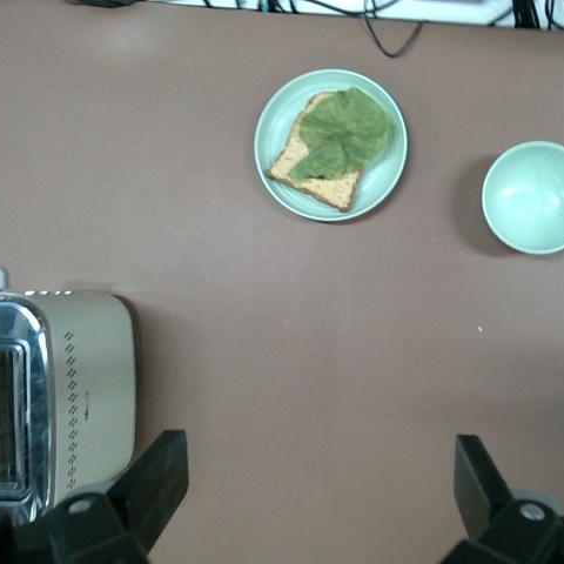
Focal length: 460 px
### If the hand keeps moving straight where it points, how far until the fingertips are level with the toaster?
Something like 29.9 cm.

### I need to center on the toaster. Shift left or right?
The answer is left.

